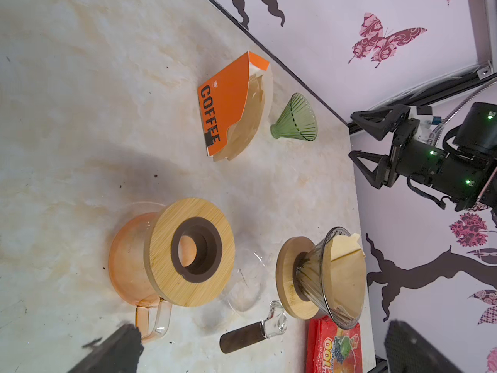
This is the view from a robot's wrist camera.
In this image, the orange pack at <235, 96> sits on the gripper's left.
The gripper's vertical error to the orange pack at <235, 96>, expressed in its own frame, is four centimetres up.
